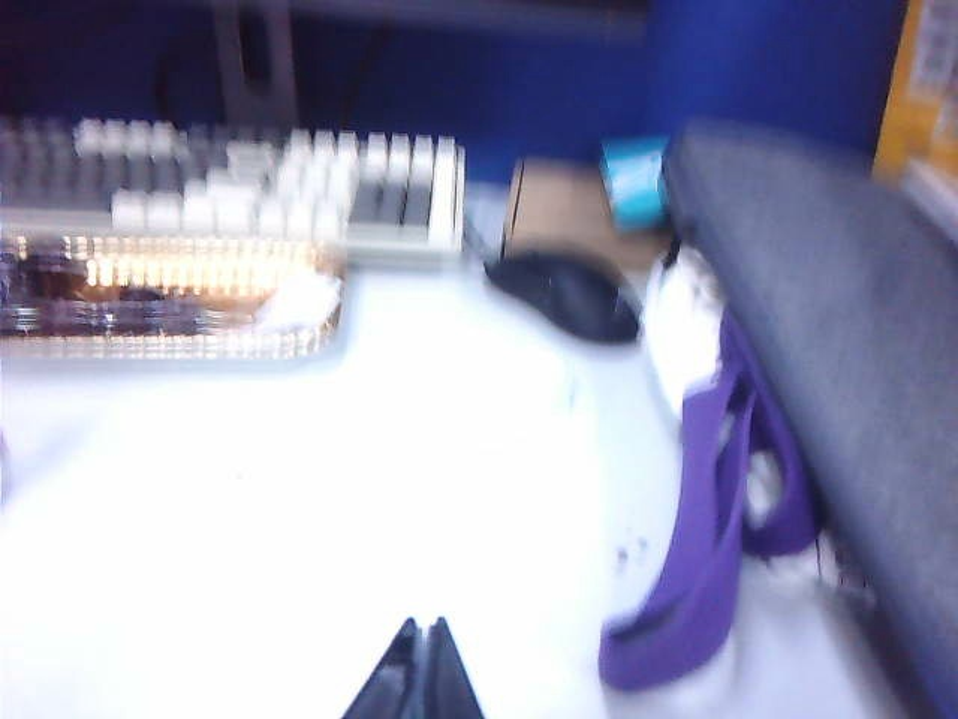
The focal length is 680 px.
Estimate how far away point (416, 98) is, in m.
0.629
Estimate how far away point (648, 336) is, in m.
0.413
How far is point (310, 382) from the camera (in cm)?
37.8
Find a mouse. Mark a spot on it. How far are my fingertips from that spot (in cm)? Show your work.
Where the fingertips would meet: at (423, 622), depth ≈ 9.6 cm
Mouse: at (568, 292), depth ≈ 43.9 cm
Ahead = object depth - fingertip depth = 43.9 - 9.6 = 34.3 cm
Right of the fingertips ≈ 6.1 cm
Down from the fingertips ≈ -7.9 cm
Straight-line distance = sqrt(ahead^2 + right^2 + down^2) = sqrt(34.3^2 + 6.1^2 + (-7.9)^2) = 35.7 cm
